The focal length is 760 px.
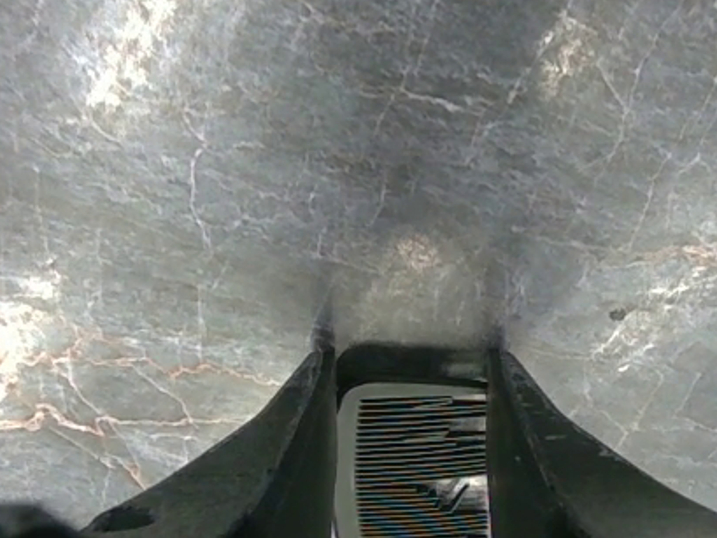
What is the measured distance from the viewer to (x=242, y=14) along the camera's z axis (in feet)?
0.364

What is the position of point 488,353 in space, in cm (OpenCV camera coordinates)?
(2.5, 1.6, 14.6)

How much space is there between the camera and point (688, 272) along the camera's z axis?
0.133 metres

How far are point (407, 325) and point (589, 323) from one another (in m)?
0.035

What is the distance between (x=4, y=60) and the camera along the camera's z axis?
0.117 meters

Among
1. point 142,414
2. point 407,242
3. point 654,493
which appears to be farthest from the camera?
point 142,414

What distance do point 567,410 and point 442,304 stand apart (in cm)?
3.9

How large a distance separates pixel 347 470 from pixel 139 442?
45 millimetres

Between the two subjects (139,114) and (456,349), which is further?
(456,349)

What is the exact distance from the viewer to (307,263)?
136 mm

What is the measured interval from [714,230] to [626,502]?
71 millimetres

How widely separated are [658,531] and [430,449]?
9.9 centimetres

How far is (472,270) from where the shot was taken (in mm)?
136

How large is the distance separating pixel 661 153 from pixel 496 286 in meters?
0.037

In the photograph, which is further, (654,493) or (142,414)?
(142,414)

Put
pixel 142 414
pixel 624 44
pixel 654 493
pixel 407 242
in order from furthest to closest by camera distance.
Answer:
pixel 142 414 → pixel 407 242 → pixel 624 44 → pixel 654 493

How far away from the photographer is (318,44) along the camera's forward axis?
11.3 cm

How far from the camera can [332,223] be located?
0.131 metres

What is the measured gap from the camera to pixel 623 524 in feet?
0.219

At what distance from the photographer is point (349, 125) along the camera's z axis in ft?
0.394

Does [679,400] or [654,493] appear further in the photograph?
[679,400]

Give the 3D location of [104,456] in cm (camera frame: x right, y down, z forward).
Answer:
(-5.5, 4.1, 17.0)

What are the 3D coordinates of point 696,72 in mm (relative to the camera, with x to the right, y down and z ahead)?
(52, -30, 112)
